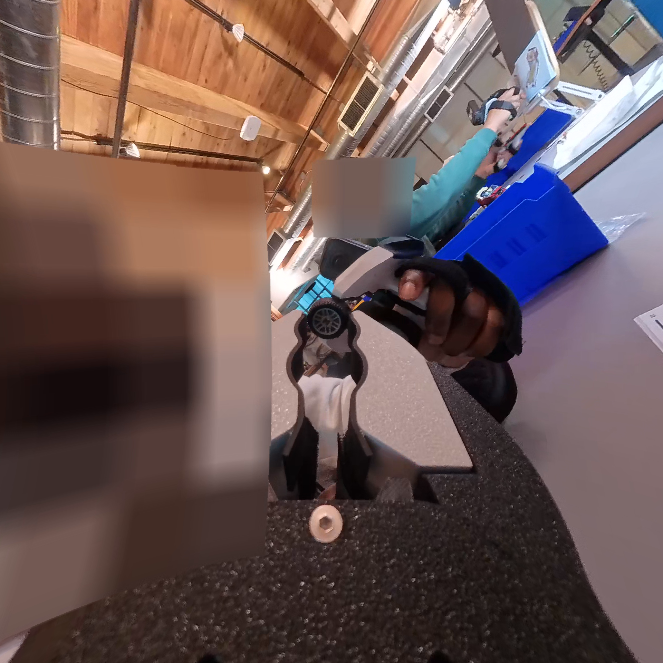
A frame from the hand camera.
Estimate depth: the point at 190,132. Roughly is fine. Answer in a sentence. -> Along the camera's viewing axis, the point at 190,132 is 3.1m out.
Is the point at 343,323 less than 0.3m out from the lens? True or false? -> true
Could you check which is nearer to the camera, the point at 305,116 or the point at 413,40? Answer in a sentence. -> Of the point at 305,116 and the point at 413,40, the lower depth value goes to the point at 413,40.
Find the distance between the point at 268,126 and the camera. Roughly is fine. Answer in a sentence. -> The z-distance from the camera to the point at 268,126 is 3.5m.
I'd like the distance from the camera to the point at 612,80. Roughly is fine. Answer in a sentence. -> The distance from the camera to the point at 612,80 is 3.5m.
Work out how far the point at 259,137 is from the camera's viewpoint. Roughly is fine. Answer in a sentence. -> From the lens, the point at 259,137 is about 4.0m away.
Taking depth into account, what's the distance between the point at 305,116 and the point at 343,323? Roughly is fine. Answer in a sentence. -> The point at 305,116 and the point at 343,323 sit about 5.4m from each other.
